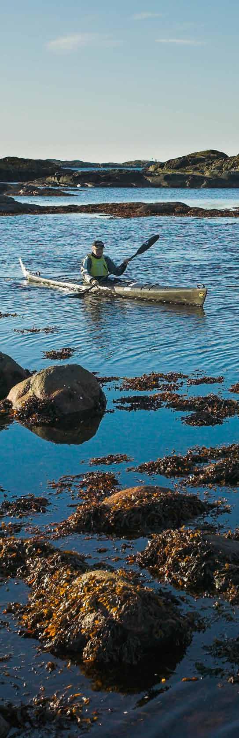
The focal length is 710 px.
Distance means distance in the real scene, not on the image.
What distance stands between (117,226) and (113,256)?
59.6 ft

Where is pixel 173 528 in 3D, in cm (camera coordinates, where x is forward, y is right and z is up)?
(798, 61, -179)

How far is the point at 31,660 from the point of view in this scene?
5.77 m

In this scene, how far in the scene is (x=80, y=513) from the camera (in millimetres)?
8094

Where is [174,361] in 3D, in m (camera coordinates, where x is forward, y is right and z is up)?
(15.14, 1.17, 0.16)

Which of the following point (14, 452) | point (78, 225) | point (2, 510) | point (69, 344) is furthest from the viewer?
point (78, 225)

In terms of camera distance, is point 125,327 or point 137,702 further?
point 125,327

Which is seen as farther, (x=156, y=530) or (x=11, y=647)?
(x=156, y=530)

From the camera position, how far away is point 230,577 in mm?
6770

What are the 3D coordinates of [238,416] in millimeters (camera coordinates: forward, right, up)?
(11664, 1958, -780)

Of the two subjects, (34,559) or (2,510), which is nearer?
(34,559)

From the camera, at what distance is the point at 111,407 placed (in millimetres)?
12375

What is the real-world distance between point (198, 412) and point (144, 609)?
20.1 ft

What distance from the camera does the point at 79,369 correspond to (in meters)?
12.2

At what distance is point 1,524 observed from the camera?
26.8 feet

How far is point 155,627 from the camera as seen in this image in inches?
231

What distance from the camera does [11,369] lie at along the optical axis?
43.4 feet

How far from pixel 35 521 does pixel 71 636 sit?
2.37m

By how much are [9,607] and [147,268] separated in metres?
23.5

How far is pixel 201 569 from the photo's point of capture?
6.91 meters

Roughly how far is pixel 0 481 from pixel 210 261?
2323 cm

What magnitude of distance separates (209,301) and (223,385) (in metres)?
9.58

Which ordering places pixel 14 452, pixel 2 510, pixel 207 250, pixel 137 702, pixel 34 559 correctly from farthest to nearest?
pixel 207 250, pixel 14 452, pixel 2 510, pixel 34 559, pixel 137 702
